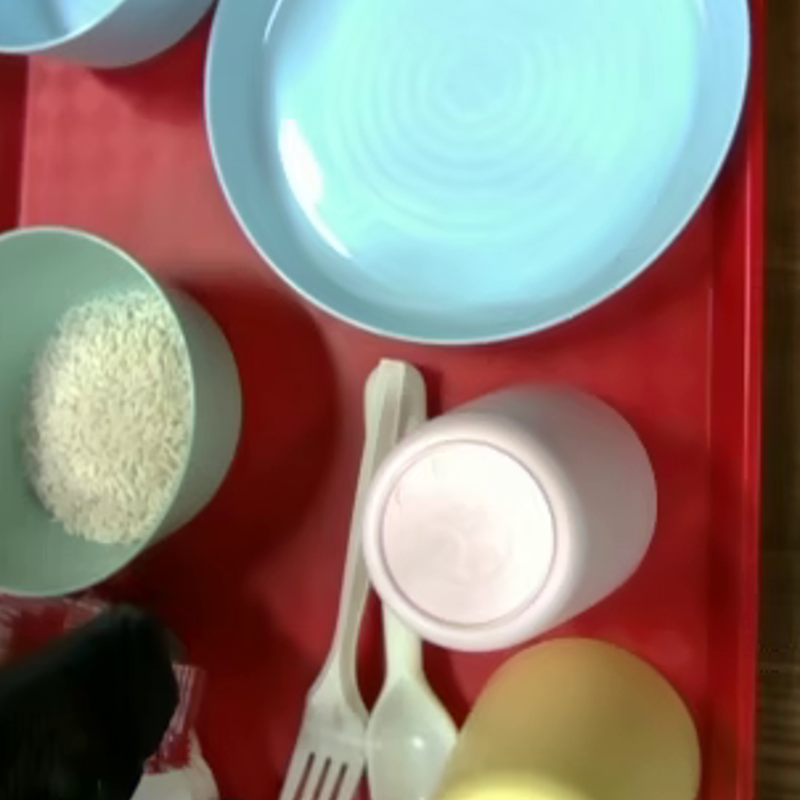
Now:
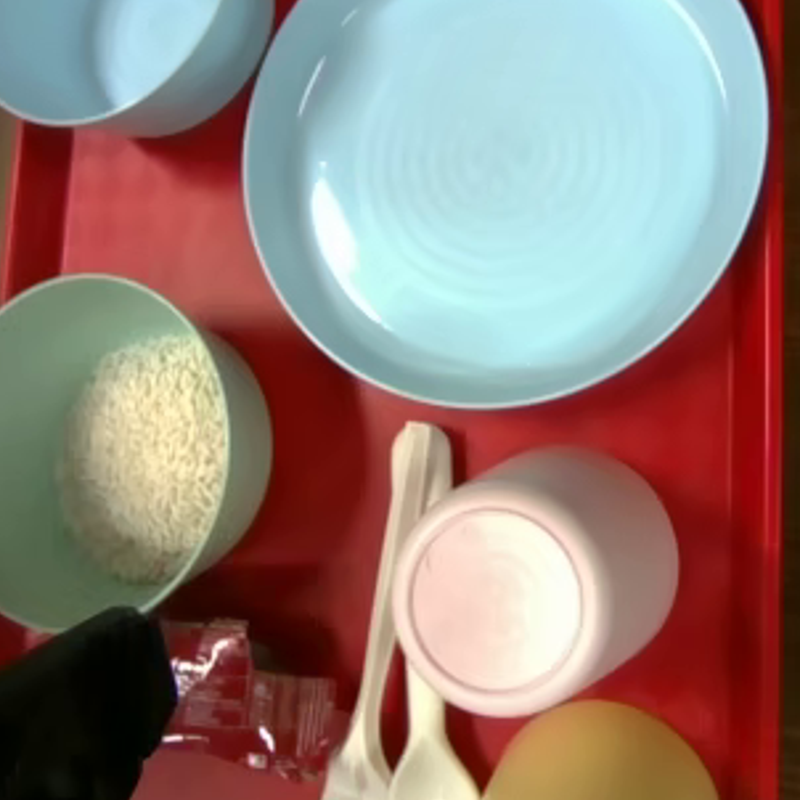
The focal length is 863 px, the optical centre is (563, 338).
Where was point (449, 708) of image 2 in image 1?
[424, 645]
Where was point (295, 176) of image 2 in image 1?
[261, 107]
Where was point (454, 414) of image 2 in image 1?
[428, 350]
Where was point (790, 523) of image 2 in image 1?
[770, 458]
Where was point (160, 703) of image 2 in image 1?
on the gripper
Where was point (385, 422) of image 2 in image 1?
[357, 361]
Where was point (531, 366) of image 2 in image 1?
[506, 302]
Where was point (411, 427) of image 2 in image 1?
[385, 365]
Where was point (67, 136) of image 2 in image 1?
[21, 69]
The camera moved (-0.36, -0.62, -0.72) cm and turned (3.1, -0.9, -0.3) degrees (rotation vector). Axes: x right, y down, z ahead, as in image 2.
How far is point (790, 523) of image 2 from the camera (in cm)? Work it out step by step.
Match in image 1: (770, 458)
Lens distortion: small
Corrected for the turn = (770, 458) rotated by (-3.1, 0.9, 0.3) degrees = (786, 508)
Parallax in y = 508 - 523 = -15 px
Pixels from centre = 508 - 338 = 170 px
Depth = (focal length · move down - pixels from centre · move ahead) / parallax = (863 · (-0.62) - 170 · (-0.72)) / (-15) = (-535.06 - (-122.4)) / (-15) = -412.66 / (-15) = 27.5 cm
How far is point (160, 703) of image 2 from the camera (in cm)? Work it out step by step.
Match in image 1: it moves with the camera, so can't triangulate
Depth ≈ 9.5 cm
